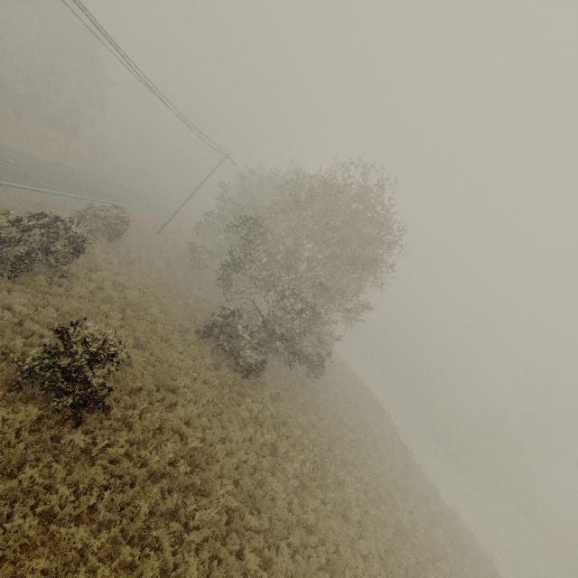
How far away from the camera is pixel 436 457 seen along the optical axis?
1266 inches

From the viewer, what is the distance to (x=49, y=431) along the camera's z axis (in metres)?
8.15

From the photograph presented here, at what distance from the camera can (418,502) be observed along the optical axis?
19375 mm

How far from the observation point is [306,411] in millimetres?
20141

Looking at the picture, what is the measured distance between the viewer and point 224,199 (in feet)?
99.8

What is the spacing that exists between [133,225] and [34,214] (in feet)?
56.6

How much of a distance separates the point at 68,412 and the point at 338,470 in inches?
525

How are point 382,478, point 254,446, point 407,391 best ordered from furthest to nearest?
point 407,391, point 382,478, point 254,446

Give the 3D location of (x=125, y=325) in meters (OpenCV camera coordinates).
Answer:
(-8.53, 1.91, 15.12)

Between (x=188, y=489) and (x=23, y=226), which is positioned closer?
(x=188, y=489)

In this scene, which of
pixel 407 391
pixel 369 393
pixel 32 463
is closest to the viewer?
pixel 32 463

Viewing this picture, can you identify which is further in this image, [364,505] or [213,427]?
[364,505]

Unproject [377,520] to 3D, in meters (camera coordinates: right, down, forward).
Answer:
(4.41, 11.59, 14.46)

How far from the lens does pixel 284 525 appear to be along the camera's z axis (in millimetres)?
10992

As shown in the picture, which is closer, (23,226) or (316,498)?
(23,226)

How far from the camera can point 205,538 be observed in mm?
9008

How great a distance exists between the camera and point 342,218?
16.5 meters

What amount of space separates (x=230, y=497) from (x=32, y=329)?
9519 millimetres
